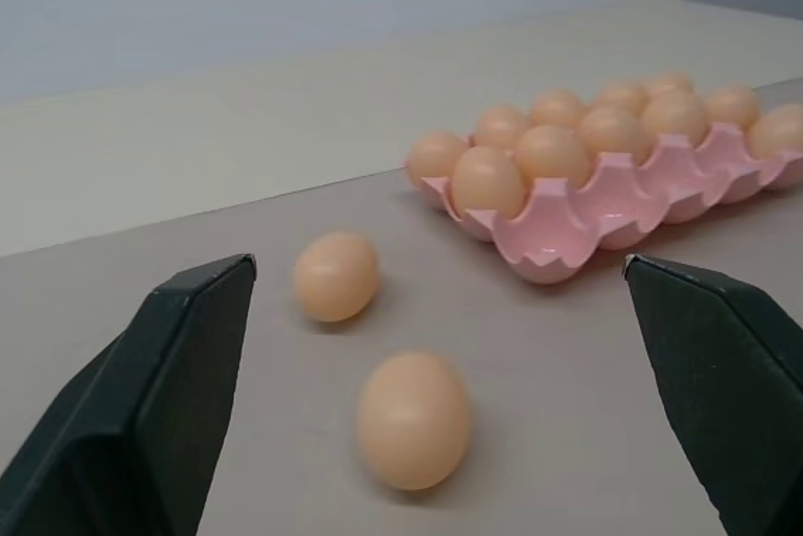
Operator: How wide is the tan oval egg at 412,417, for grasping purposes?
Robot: Approximately 3.9 centimetres
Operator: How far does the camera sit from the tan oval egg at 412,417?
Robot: Approximately 18.1 centimetres
